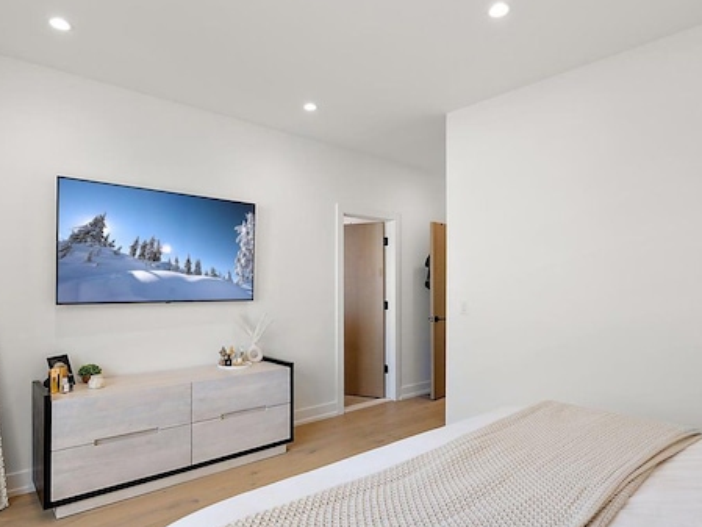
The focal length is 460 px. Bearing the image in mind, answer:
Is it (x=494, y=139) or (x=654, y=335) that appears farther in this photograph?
(x=494, y=139)

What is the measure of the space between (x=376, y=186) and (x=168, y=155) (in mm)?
2152

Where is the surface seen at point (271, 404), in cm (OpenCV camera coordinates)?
(-59, 103, 331)

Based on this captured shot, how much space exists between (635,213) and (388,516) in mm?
2307

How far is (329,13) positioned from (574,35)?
1323 millimetres

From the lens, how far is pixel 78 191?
2887mm

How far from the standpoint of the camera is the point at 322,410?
4.26 metres

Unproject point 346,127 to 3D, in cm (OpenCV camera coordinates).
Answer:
(-4, -116, 392)

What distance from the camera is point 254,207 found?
3765 mm

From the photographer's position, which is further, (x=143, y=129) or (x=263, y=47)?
(x=143, y=129)

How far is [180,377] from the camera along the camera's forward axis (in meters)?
3.03

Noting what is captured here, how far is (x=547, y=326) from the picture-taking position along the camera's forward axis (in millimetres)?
2931

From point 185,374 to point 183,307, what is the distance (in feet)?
1.71

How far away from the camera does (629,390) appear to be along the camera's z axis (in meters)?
2.57

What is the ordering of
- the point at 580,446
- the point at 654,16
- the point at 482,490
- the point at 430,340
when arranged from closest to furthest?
the point at 482,490 < the point at 580,446 < the point at 654,16 < the point at 430,340

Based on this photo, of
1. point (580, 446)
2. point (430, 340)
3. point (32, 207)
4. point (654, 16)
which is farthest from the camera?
point (430, 340)

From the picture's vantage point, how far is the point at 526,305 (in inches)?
120

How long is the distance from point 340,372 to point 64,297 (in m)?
2.47

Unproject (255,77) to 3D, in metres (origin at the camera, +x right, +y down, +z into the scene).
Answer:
(-0.63, -1.21, 2.99)

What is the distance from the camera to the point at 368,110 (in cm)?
352

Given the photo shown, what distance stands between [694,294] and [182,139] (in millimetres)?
3393

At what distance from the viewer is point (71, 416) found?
2.44 m

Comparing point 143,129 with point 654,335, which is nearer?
point 654,335
